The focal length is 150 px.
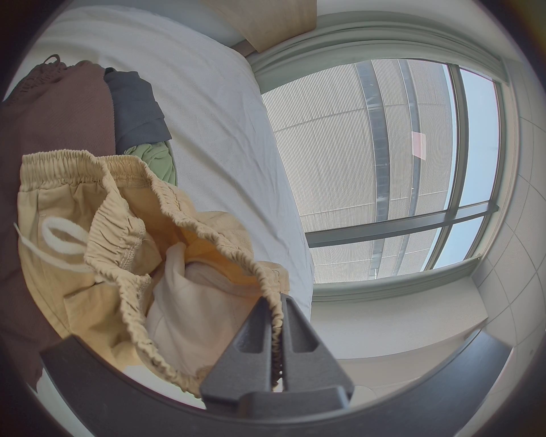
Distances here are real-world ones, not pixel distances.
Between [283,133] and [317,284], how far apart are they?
1.74 meters

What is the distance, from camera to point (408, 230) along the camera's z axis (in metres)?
1.09

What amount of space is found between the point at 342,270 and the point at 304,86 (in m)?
1.85

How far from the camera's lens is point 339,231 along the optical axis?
55.31 inches

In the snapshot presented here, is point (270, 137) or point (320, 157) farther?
point (320, 157)

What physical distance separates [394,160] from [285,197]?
94.2cm

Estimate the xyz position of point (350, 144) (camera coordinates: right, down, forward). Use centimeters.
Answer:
(58.8, -55.8, 96.0)

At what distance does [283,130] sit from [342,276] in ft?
5.76

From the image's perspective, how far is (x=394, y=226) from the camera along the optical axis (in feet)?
3.85

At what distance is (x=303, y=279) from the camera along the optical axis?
1034 millimetres

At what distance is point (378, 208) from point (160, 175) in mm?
1532

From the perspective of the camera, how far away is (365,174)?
3.461ft

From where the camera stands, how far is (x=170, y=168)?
0.20 m

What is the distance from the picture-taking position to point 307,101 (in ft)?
2.80

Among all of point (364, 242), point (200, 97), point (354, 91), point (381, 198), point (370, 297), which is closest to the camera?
point (200, 97)

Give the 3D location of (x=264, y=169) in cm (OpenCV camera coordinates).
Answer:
(-3.8, -22.6, 65.1)

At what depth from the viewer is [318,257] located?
1.58 meters

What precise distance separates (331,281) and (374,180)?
135.6 cm

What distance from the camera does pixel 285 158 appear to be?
1.14 meters

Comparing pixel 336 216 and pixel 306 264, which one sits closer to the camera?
pixel 306 264

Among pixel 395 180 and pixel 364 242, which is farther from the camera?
pixel 364 242

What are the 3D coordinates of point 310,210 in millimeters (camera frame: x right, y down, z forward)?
(360, -81, 1378)

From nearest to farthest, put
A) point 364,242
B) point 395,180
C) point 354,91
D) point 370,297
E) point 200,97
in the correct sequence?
1. point 200,97
2. point 354,91
3. point 395,180
4. point 364,242
5. point 370,297
